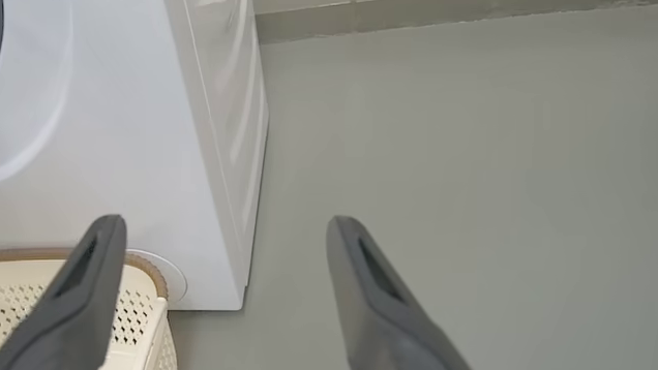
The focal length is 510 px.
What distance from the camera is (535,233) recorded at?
0.715 meters

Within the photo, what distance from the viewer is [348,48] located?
1183 millimetres

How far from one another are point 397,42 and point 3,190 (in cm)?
91.9

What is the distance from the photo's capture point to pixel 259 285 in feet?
2.150

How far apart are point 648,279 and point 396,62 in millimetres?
621

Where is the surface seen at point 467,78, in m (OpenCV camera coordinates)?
(0.248, -0.200, 1.037)

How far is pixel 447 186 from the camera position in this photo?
795mm

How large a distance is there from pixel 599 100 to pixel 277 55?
0.628m

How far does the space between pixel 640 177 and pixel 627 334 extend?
276mm

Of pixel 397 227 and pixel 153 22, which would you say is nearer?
pixel 153 22

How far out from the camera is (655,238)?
70.0cm

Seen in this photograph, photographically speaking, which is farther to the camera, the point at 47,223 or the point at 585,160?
the point at 585,160

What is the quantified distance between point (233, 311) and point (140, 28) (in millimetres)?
381

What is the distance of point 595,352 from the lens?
1.905 feet

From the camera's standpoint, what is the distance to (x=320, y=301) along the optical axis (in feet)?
2.089

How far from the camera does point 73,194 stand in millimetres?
467

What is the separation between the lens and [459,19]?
1226mm

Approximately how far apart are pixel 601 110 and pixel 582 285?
1.265 feet

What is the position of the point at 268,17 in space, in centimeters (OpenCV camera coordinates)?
(-14.5, -39.7, 120.4)

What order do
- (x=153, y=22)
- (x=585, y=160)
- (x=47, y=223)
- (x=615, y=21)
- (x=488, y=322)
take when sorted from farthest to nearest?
(x=615, y=21), (x=585, y=160), (x=488, y=322), (x=47, y=223), (x=153, y=22)

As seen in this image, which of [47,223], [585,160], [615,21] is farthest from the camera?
[615,21]

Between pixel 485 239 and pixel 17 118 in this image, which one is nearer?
pixel 17 118

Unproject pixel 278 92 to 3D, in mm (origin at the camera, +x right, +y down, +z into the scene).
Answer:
(-105, -189, 1048)
